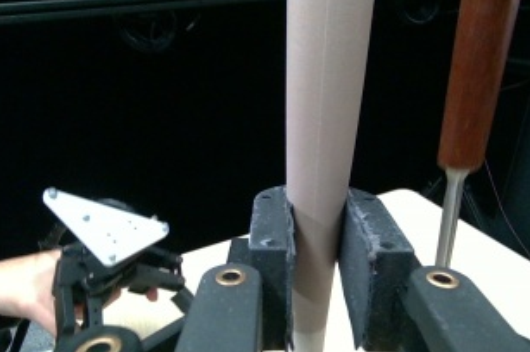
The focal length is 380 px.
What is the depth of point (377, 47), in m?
1.23
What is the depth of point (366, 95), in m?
1.29
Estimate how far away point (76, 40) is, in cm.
89.4
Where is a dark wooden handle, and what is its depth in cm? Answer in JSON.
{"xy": [470, 109], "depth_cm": 13.8}
